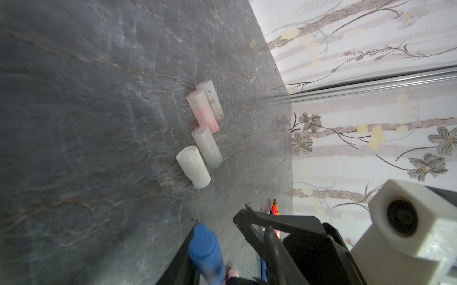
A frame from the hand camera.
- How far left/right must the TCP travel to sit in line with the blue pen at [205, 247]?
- 1.2cm left.
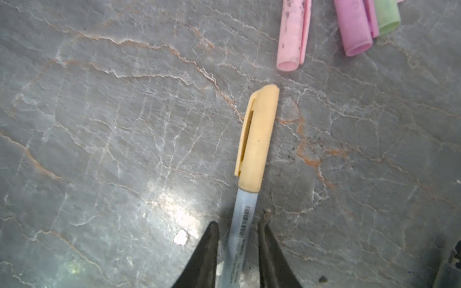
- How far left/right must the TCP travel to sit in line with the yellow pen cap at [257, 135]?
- 1.3cm right.
